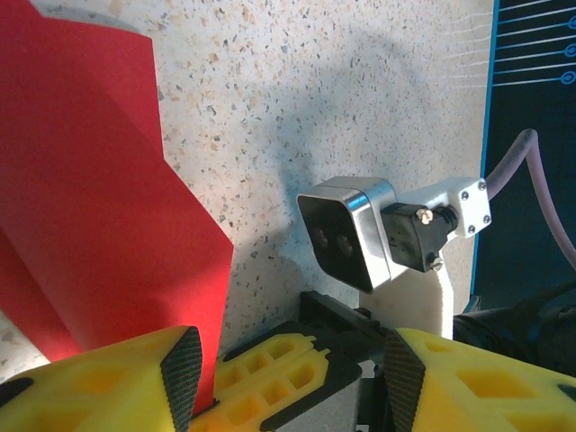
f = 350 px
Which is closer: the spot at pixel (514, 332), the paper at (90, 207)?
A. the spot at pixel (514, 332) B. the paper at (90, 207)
B. the paper at (90, 207)
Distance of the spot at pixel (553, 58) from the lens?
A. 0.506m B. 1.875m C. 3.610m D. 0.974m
A. 0.506m
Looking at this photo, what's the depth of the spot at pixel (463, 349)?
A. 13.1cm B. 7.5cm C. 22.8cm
B. 7.5cm
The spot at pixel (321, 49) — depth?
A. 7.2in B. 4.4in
A. 7.2in
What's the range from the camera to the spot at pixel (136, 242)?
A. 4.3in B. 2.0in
A. 4.3in
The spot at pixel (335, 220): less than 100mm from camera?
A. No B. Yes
A. No
